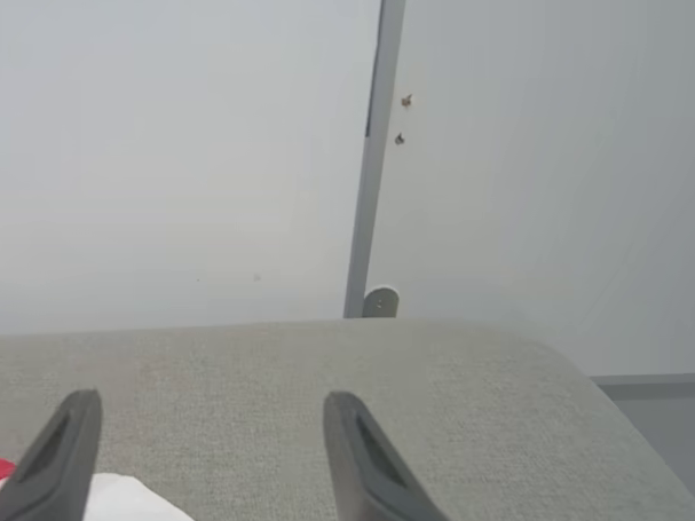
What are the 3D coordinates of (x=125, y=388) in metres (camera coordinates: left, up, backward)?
(0.145, -0.083, -0.348)

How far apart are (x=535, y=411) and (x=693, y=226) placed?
497mm

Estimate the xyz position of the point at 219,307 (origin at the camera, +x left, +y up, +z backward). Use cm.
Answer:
(13.9, -4.9, -61.2)

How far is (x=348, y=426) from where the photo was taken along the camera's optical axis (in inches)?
3.84

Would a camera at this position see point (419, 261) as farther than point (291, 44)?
Yes

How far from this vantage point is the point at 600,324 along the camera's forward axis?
2.702 ft

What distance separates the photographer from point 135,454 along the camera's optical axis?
295 mm

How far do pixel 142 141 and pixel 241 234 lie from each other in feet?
0.435

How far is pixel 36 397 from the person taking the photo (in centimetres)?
33.0

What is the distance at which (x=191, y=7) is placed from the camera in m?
0.485

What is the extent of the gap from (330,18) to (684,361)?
69.2 centimetres

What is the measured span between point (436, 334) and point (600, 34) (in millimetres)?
374

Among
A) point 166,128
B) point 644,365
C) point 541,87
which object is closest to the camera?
point 166,128

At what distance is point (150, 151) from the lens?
0.523m

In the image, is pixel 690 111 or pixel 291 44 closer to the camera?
pixel 291 44

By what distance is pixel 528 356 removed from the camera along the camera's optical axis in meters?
0.460

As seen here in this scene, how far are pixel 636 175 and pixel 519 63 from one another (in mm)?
201

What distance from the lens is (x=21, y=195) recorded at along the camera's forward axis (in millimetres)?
505

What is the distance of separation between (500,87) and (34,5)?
45.1 centimetres

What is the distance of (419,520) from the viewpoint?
0.257ft

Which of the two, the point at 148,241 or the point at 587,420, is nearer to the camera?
the point at 587,420

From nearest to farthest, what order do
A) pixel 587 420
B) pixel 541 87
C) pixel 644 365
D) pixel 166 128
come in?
pixel 587 420 < pixel 166 128 < pixel 541 87 < pixel 644 365

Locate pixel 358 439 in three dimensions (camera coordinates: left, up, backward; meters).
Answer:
(-0.002, -0.030, -0.095)
